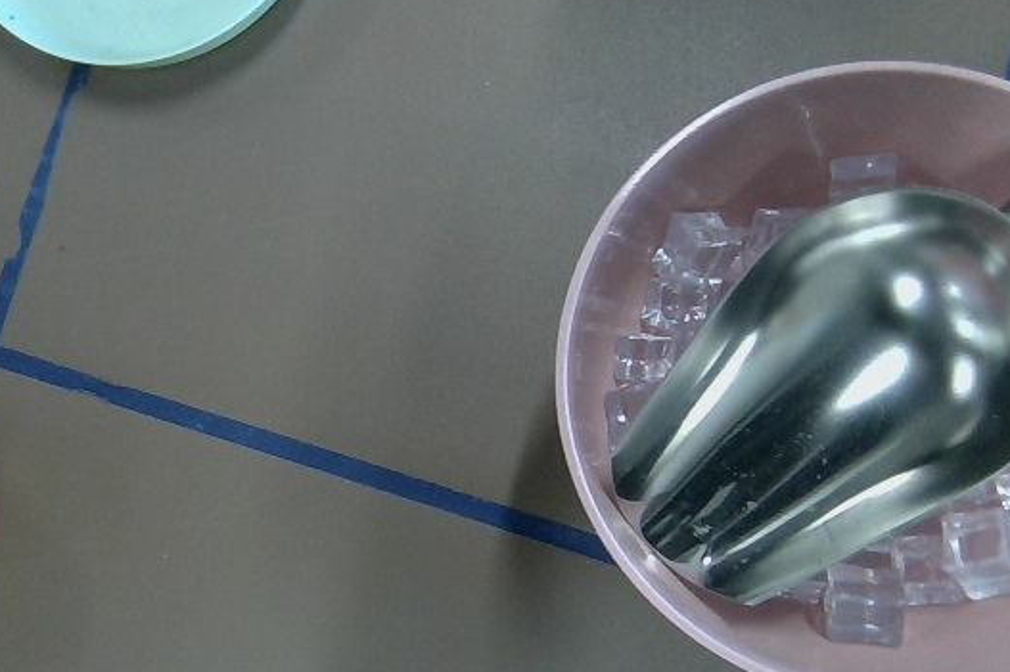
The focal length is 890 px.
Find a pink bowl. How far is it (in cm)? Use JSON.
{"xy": [966, 131], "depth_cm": 30.7}
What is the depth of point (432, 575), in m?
0.38
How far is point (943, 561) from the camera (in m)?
0.31
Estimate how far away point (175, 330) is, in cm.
40.4
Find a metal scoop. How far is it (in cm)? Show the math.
Location: (861, 383)
Edges: (781, 240), (927, 516)
Size in pixels = √((927 − 781)² + (516 − 240)²) = 312 px
Physical size ≈ 9.9 cm
Depth = focal length × physical size / size in pixels = 890 × 9.9 / 312 = 28.2 cm
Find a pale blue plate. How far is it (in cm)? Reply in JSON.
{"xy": [102, 20], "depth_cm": 41.4}
